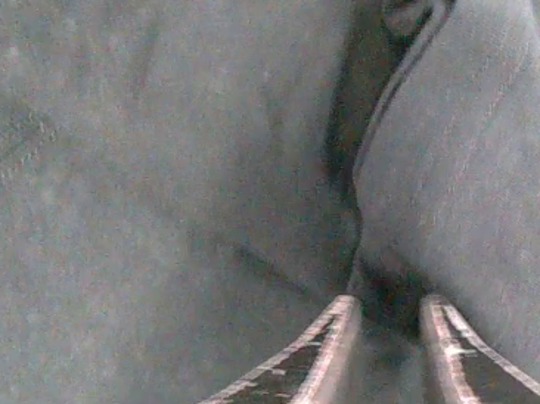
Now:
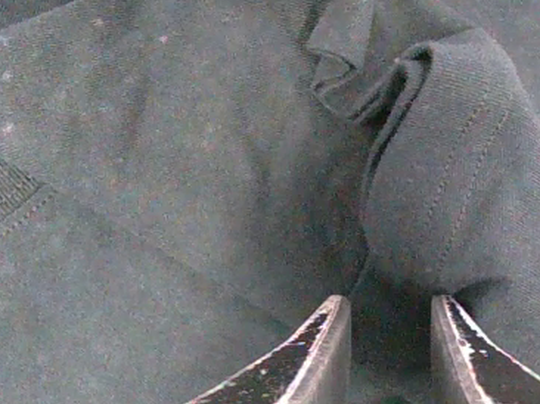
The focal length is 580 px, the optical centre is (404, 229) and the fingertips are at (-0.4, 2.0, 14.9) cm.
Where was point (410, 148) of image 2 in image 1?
[421, 93]
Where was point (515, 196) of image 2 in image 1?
[519, 148]
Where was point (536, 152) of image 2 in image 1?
out of view
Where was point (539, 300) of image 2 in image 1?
[535, 259]
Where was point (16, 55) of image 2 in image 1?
out of view
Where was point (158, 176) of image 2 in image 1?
[168, 115]
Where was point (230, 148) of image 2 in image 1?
[245, 91]
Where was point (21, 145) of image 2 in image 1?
[25, 72]
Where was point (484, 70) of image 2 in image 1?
[504, 14]
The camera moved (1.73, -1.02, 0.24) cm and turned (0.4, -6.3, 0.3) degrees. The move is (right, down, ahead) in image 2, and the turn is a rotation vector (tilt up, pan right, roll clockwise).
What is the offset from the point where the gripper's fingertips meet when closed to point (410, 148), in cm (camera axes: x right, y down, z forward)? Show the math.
In image 1: (421, 93)
Lens distortion: small
With the camera's turn undone = (421, 93) rotated by (-0.4, 6.3, -0.3) degrees = (485, 96)
Disparity in x = 485 - 410 = 75 px
Pixels from centre = 485 - 404 = 81 px
Depth = (focal length * move right - pixels from centre * move ahead) / disparity = (580 * 1.73 - 81 * 0.24) / 75 = (1003.4 - 19.44) / 75 = 983.96 / 75 = 13.1 cm
Right of the camera = (x - centre x) * depth / focal length = (410 - 404) * 13.1 / 580 = 0.1 cm
Down from the camera = (y - centre y) * depth / focal length = (148 - 229) * 13.1 / 580 = -1.8 cm
From the fingertips = (right, down, depth) - fingertips = (0.1, -1.8, 13.1) - (-0.4, 2.0, 14.9) = (0.5, -3.8, -1.8) cm
If I closed now, would that point be between the fingertips? no
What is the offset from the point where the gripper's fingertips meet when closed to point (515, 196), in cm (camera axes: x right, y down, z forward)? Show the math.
In image 1: (519, 148)
Lens distortion: small
With the camera's turn undone = (519, 148) rotated by (-0.4, 6.3, -0.3) degrees = (586, 149)
Disparity in x = 586 - 515 = 71 px
Pixels from centre = 586 - 404 = 182 px
Depth = (focal length * move right - pixels from centre * move ahead) / disparity = (580 * 1.73 - 182 * 0.24) / 71 = (1003.4 - 43.68) / 71 = 959.72 / 71 = 13.5 cm
Right of the camera = (x - centre x) * depth / focal length = (515 - 404) * 13.5 / 580 = 2.6 cm
Down from the camera = (y - centre y) * depth / focal length = (196 - 229) * 13.5 / 580 = -0.8 cm
From the fingertips = (right, down, depth) - fingertips = (2.6, -0.8, 13.5) - (-0.4, 2.0, 14.9) = (3.0, -2.8, -1.4) cm
If I closed now, would that point be between the fingertips? no
